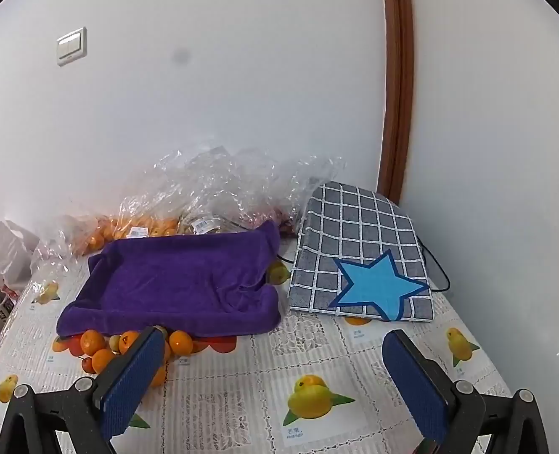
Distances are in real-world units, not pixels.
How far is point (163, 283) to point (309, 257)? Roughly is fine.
~265 mm
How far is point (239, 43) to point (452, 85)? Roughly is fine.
~473 mm
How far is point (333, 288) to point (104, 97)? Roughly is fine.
~652 mm
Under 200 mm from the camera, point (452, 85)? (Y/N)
N
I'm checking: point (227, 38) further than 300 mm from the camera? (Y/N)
Y
